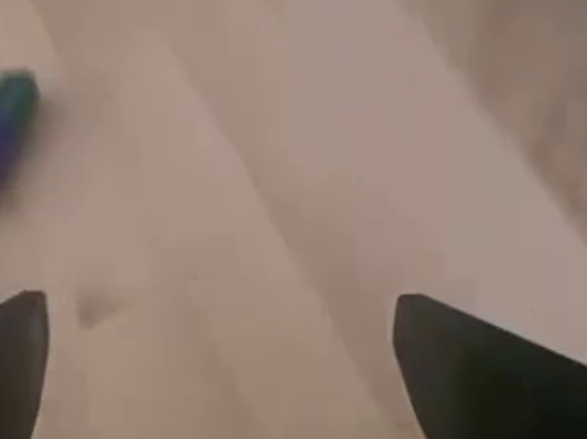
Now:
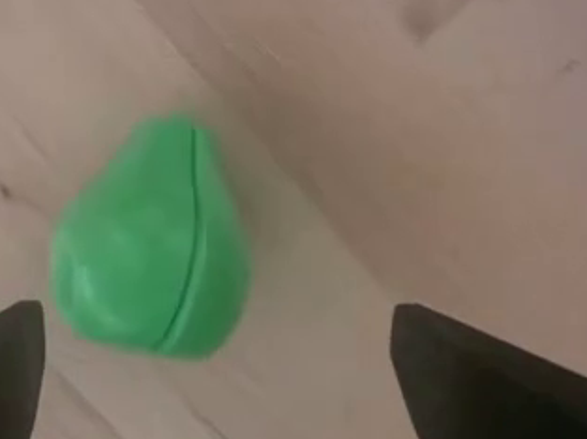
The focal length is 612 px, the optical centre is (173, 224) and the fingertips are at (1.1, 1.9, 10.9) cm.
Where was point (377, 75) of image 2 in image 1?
[60, 339]
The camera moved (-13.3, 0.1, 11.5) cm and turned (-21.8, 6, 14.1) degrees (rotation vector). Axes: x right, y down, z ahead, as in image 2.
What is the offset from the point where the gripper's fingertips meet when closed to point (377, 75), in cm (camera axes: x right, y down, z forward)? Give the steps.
In image 1: (60, 339)
Lens distortion: small
Corrected for the turn = (60, 339) rotated by (21.8, -6, -14.1) degrees = (-4, 138)
Disparity in x = -4 - 377 = -381 px
Pixels from centre = -4 - 173 = -177 px
Depth = (focal length × move right - pixels from centre × move ahead) / disparity = (612 × (-13.3) - (-177) × 11.5) / (-381) = (-8139.6 - (-2035.5)) / (-381) = -6104.1 / (-381) = 16.0 cm
Right of the camera = (x - centre x) × depth / focal length = (377 - 173) × 16.0 / 612 = 5.3 cm
Down from the camera = (y - centre y) × depth / focal length = (75 - 224) × 16.0 / 612 = -3.9 cm
From the fingertips = (right, down, depth) - fingertips = (5.3, -3.9, 16.0) - (1.1, 1.9, 10.9) = (4.2, -5.8, 5.1) cm
Between the fingers? no
